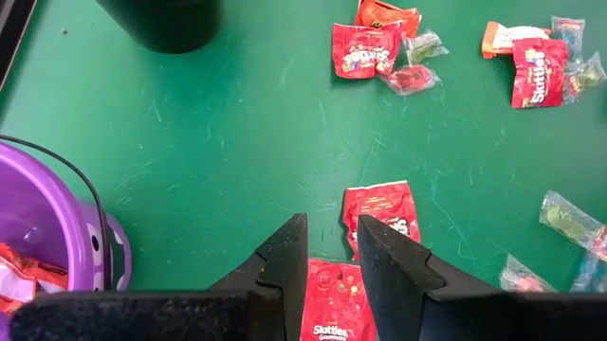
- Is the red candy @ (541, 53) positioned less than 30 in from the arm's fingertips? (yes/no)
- Yes
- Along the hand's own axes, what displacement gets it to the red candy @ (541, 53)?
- Right: 10.2 in, up: 2.6 in, forward: 11.1 in
